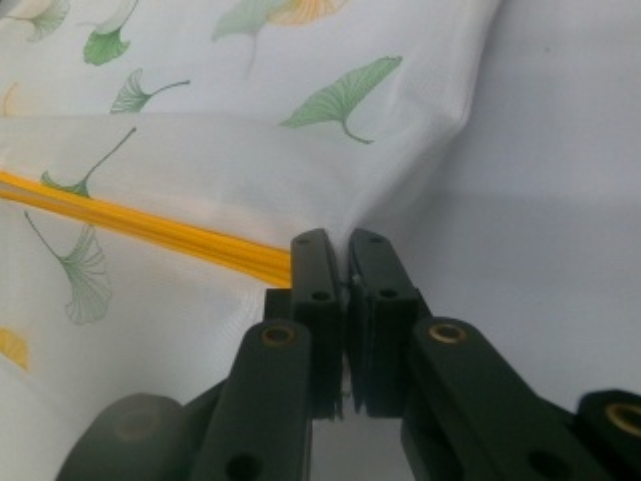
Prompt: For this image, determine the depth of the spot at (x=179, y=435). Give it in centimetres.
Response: 5.5 cm.

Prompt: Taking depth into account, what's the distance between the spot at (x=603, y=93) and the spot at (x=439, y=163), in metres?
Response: 0.056 m.

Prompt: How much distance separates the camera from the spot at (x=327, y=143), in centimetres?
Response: 17.7 cm.

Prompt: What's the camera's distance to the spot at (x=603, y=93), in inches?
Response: 5.9 in.

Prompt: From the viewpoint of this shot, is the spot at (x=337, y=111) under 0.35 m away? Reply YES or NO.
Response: YES.

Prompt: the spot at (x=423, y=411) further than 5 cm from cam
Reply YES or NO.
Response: YES.

